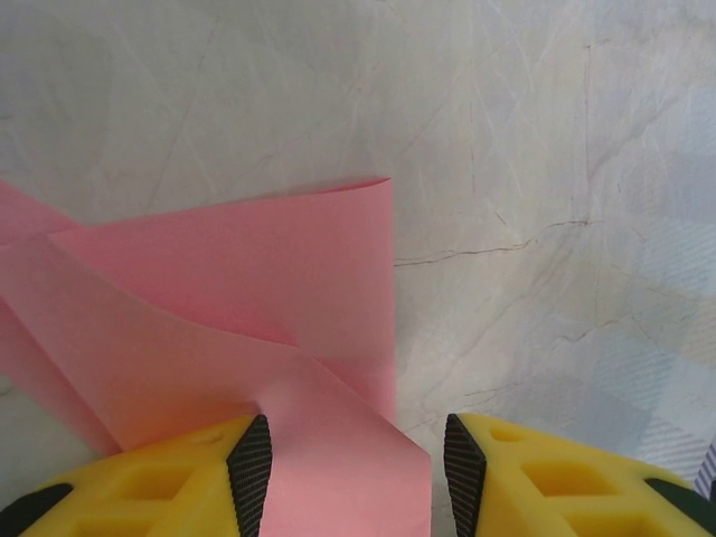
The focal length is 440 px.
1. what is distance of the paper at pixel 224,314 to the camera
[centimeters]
7.9 cm
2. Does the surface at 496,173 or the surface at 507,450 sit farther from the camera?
The surface at 496,173
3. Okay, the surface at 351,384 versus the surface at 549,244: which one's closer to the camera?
The surface at 351,384
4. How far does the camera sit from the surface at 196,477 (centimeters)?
6.6 cm
